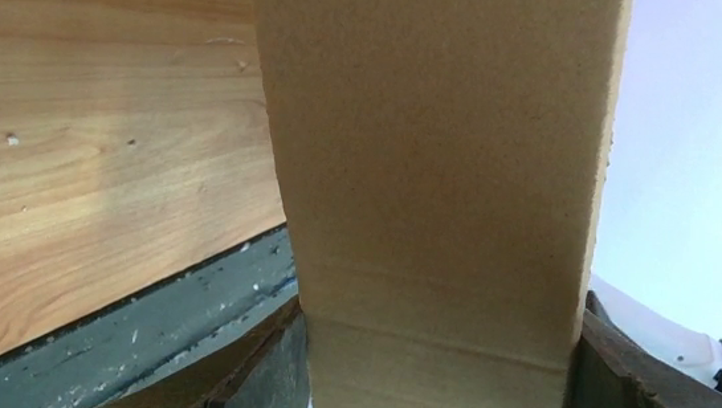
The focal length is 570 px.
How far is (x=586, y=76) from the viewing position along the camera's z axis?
80mm

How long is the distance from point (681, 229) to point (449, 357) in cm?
77.7

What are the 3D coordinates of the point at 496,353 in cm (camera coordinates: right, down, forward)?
(2.7, 3.0, 11.1)

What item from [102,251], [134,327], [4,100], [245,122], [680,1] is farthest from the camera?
[680,1]

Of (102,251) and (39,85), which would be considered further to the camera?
(102,251)

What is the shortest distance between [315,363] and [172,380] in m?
0.036

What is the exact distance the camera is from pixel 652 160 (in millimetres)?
756

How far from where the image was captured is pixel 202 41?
197 millimetres

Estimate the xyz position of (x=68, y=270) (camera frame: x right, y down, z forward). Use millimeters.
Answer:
(-100, 23, 212)

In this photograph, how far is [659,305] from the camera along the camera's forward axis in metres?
0.804

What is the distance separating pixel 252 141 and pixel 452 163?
180mm

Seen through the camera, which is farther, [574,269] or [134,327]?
[134,327]

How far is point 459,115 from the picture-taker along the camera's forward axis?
0.090m

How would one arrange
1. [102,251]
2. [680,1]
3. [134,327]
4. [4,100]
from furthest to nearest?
[680,1] → [134,327] → [102,251] → [4,100]

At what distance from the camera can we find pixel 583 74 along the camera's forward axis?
3.15 inches

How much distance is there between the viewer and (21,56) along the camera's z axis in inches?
5.84

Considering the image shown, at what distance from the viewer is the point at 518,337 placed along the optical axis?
0.107 metres

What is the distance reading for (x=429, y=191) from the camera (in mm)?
99

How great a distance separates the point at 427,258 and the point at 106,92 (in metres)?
0.118

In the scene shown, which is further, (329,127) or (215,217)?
(215,217)

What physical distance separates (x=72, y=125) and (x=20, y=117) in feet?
0.054

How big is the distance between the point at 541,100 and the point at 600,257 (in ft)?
2.688

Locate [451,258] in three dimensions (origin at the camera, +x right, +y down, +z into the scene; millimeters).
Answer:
(17, 10, 104)
